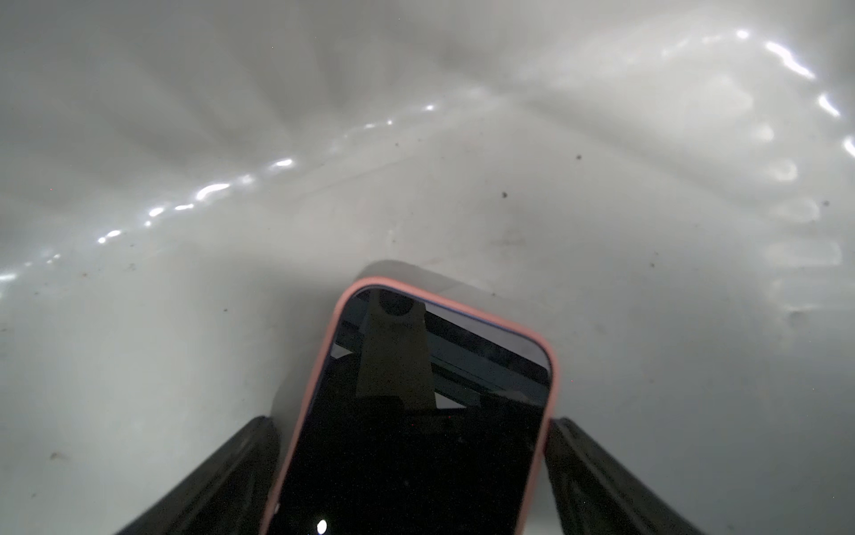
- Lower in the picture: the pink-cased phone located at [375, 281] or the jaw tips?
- the jaw tips
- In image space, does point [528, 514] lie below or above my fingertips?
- below
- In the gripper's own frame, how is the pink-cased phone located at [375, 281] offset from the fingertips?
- 1.4 cm left, then 4.0 cm up, then 2.2 cm forward
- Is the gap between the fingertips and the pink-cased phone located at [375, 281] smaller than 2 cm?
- no
